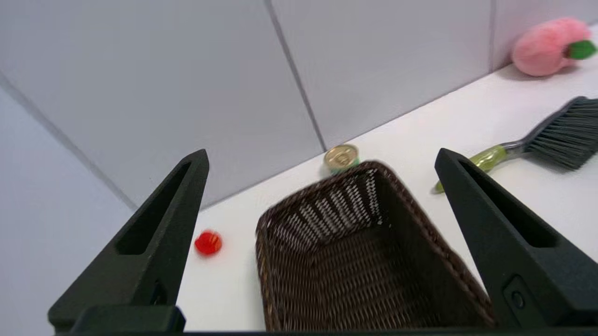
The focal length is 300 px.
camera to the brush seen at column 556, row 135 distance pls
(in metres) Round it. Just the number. 0.44
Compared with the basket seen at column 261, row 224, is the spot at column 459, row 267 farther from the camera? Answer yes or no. No.
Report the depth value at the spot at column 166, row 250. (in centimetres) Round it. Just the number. 8
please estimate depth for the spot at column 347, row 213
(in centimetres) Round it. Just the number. 45
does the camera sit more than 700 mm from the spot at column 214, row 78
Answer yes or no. No.
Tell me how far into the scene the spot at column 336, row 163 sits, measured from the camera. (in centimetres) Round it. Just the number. 57
